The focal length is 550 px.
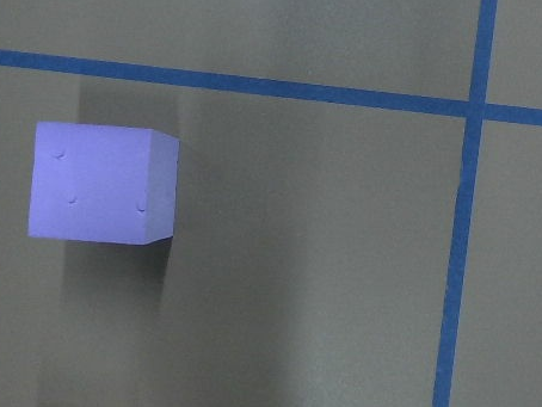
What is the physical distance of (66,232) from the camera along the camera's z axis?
28.8 centimetres

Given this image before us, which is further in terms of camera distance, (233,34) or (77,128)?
(233,34)

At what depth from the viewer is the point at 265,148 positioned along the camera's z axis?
0.341 meters

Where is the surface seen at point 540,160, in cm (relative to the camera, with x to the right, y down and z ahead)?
(16.3, -2.6, 32.9)

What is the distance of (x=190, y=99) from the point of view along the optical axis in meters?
0.343

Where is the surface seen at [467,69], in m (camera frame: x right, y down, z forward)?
(0.120, -0.081, 0.330)

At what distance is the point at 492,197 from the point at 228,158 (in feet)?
0.534

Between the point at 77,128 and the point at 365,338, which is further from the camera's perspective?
the point at 365,338

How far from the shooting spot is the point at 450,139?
33.2 cm

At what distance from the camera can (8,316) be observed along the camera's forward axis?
355 millimetres

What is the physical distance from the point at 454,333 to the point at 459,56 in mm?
168

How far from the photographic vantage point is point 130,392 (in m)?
0.351

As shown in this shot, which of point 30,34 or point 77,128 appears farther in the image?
point 30,34

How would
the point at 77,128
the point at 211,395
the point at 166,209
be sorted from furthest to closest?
the point at 211,395, the point at 166,209, the point at 77,128

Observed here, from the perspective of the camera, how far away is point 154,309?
34.8cm

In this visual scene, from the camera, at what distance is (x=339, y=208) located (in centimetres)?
33.8

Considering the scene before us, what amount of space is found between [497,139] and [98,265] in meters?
0.257

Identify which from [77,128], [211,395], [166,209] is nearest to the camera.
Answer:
[77,128]

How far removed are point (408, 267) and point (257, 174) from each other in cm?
10.9

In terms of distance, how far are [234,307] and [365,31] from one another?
188 mm

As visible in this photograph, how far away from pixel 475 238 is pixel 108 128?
222 millimetres

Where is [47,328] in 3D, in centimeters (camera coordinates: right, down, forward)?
(-14.0, 7.8, 35.3)

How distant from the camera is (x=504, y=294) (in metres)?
0.333
